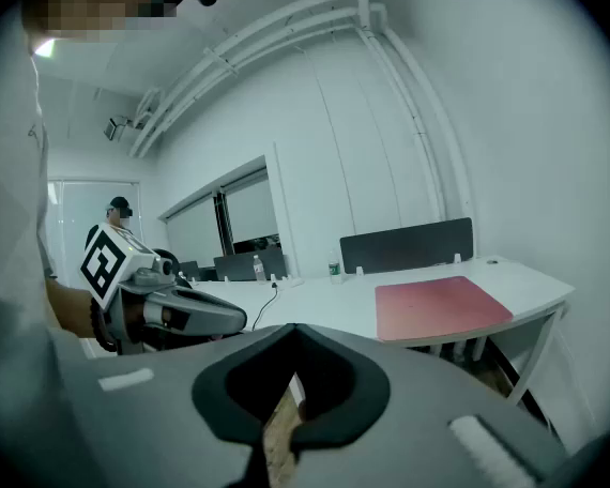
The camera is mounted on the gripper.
Prompt: What's the range from the camera to the spot at pixel (387, 287)? Round it.
Response: approx. 29 inches

Prompt: What's the range from the camera to the spot at pixel (375, 217)? Round it.
Response: approx. 40 inches

Prompt: What's the range from the camera to the spot at pixel (341, 109)? Round it.
Response: approx. 38 inches

Prompt: What's the range from the camera to the spot at pixel (287, 179)? Round it.
Response: approx. 47 inches

Prompt: What's the range from the camera to the spot at pixel (439, 263)? Round it.
Response: approx. 31 inches

Prompt: What's the range from the camera to the spot at pixel (179, 245)? Round it.
Response: approx. 83 inches

Prompt: Depth estimate for the spot at pixel (184, 118), please. Round it.
Response: approx. 62 inches

